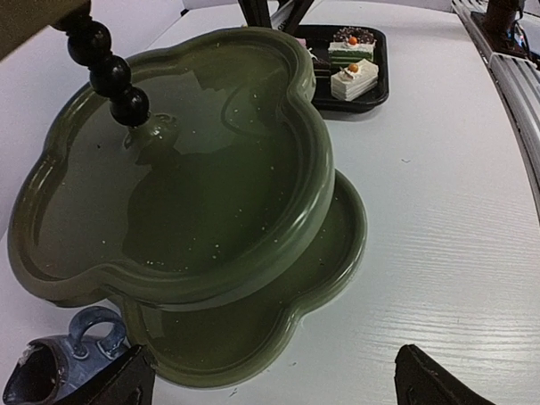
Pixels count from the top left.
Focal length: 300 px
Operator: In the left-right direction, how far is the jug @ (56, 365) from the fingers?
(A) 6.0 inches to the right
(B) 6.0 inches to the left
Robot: B
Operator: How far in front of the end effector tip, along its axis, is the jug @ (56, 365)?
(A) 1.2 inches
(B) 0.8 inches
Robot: A
